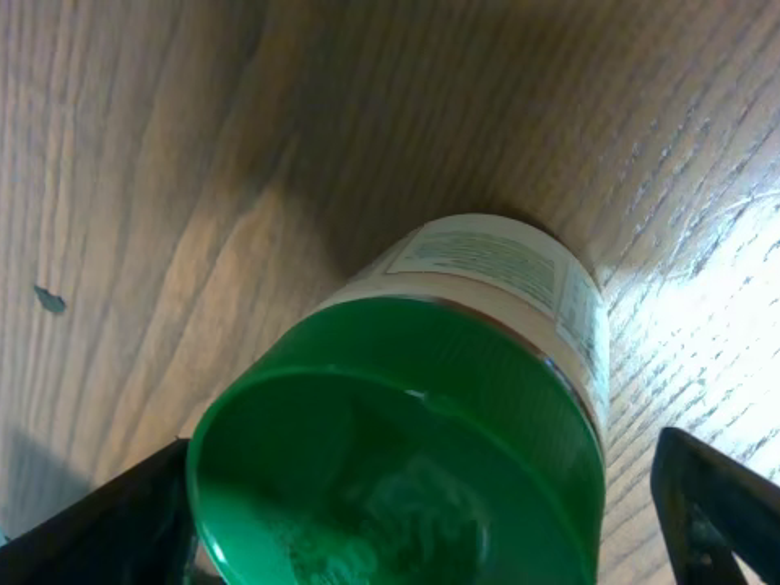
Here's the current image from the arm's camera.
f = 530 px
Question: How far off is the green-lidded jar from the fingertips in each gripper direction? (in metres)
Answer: Approximately 0.003 metres to the left, 0.020 metres up and 0.016 metres back.

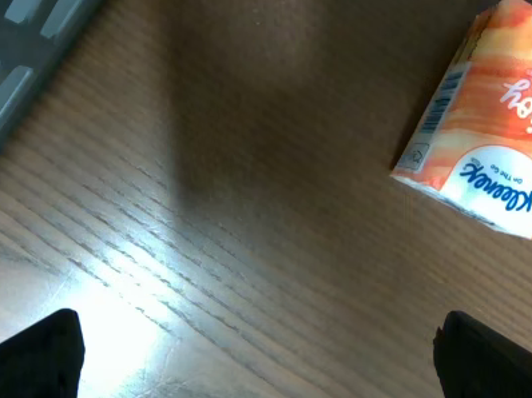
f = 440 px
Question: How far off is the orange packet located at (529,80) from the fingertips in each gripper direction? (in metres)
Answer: Approximately 0.098 metres to the right, 0.037 metres up and 0.083 metres forward.

